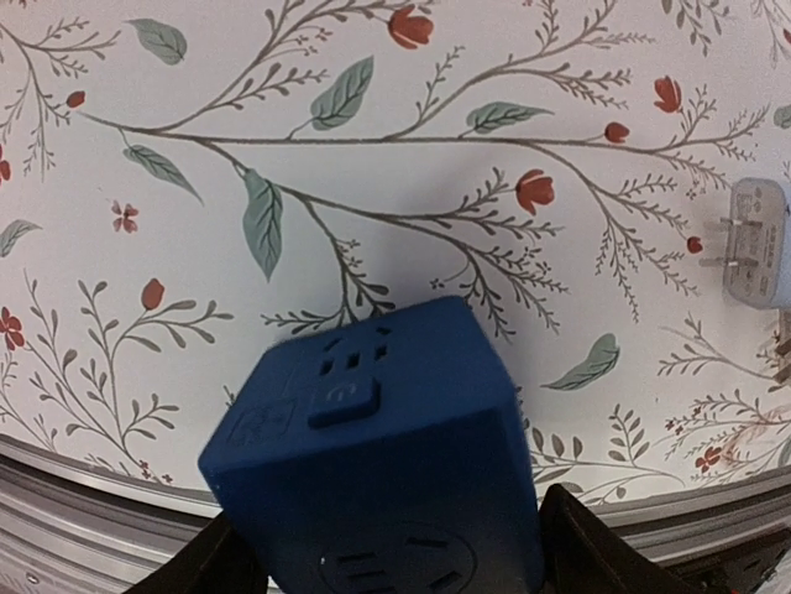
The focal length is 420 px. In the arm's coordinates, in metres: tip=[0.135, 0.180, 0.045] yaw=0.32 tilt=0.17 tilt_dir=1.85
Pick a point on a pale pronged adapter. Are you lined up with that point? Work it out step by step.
Pale pronged adapter: pixel (757, 241)
Where the gripper would land: (402, 512)
Gap right in the picture ≈ 0.117 m
Gap up in the picture ≈ 0.063 m
Picture right, in the arm's axes = (cos(yaw), sin(yaw)) = (cos(0.32), sin(0.32)) = (0.949, 0.315)
Picture up, in the arm's axes = (-sin(yaw), cos(yaw)) = (-0.315, 0.949)
Move = gap right × picture right + gap up × picture up = 0.117 × (0.949, 0.315) + 0.063 × (-0.315, 0.949) = (0.091, 0.097) m
New position = tip + move = (0.135, 0.180) + (0.091, 0.097) = (0.226, 0.277) m
Distance to move = √(0.091² + 0.097²) = 0.133 m
Lined up (within 0.02 m)? 0.133 ≥ 0.02, so no
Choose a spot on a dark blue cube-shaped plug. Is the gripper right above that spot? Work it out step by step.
Dark blue cube-shaped plug: pixel (377, 447)
Where the gripper would land: (402, 512)
Gap right in the picture ≈ -0.004 m
Gap up in the picture ≈ 0.034 m
Picture right, in the arm's axes = (cos(yaw), sin(yaw)) = (cos(0.32), sin(0.32)) = (0.949, 0.315)
Picture up, in the arm's axes = (-sin(yaw), cos(yaw)) = (-0.315, 0.949)
Move = gap right × picture right + gap up × picture up = -0.004 × (0.949, 0.315) + 0.034 × (-0.315, 0.949) = (-0.015, 0.031) m
New position = tip + move = (0.135, 0.180) + (-0.015, 0.031) = (0.120, 0.211) m
Distance to move = √((-0.015)² + 0.031²) = 0.034 m
Lined up (within 0.02 m)? 0.034 ≥ 0.02, so no
